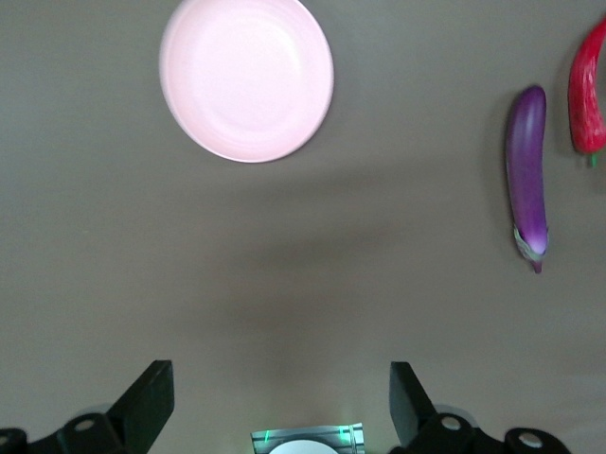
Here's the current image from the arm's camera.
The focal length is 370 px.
Aiming the tool tip at the eggplant without moving forward requires 287mm right and 107mm up.
The gap between the jaw tips and the pink plate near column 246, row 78 is about 369mm.
The forward distance from the fingertips along the gripper's pointing direction to the eggplant is 301mm.
